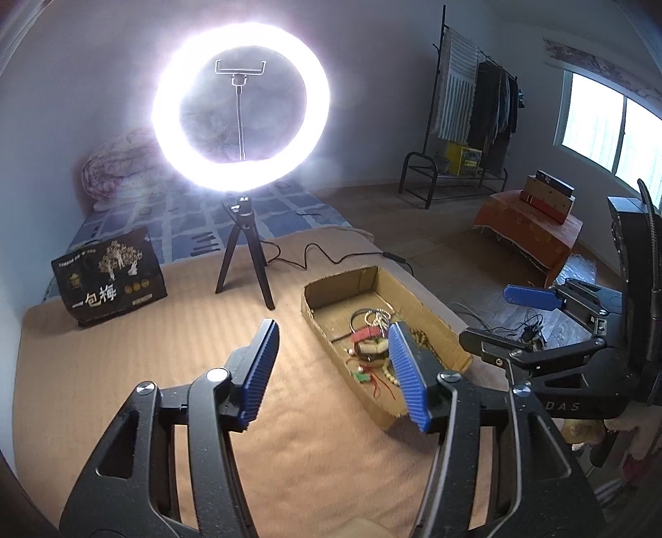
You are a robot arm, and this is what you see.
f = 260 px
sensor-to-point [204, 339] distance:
37.4 cm.
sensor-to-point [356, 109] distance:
165.8 cm.
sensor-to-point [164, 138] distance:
26.8 cm.
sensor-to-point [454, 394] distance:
6.7 cm.
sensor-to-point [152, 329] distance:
36.7 cm.
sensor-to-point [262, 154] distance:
35.1 cm.
